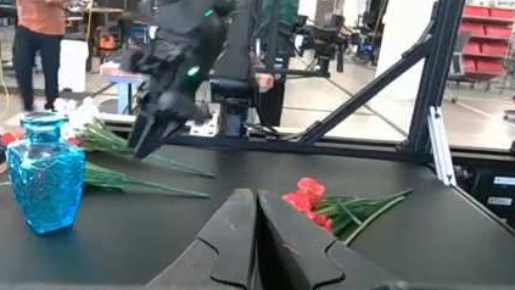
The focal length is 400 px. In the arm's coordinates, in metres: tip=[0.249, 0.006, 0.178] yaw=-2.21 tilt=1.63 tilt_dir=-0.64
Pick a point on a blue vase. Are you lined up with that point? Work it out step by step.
Blue vase: at (46, 161)
Going straight down, the gripper lands: below the picture
Error right in the picture ≈ -0.193 m
Error up in the picture ≈ 0.299 m
Picture right, in the arm's axes = (cos(yaw), sin(yaw)) = (cos(-2.21), sin(-2.21)) = (-0.597, -0.803)
Picture up, in the arm's axes = (-sin(yaw), cos(yaw)) = (0.803, -0.597)
Move = error right × picture right + error up × picture up = -0.193 × (-0.597, -0.803) + 0.299 × (0.803, -0.597) = (0.355, -0.024) m
New position = tip + move = (0.249, 0.006) + (0.355, -0.024) = (0.604, -0.018) m
Distance to move = √(0.355² + (-0.024)²) = 0.356 m
Lined up (within 0.02 m)? 0.356 ≥ 0.02, so no
